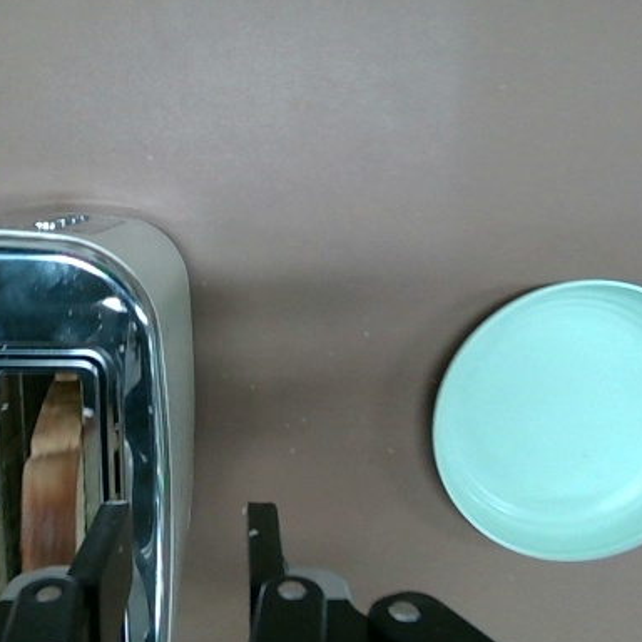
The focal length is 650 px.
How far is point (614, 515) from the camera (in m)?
0.460
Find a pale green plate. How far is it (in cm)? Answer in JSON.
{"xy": [584, 405], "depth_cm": 45.0}
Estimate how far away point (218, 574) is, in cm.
47.9
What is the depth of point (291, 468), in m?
0.464
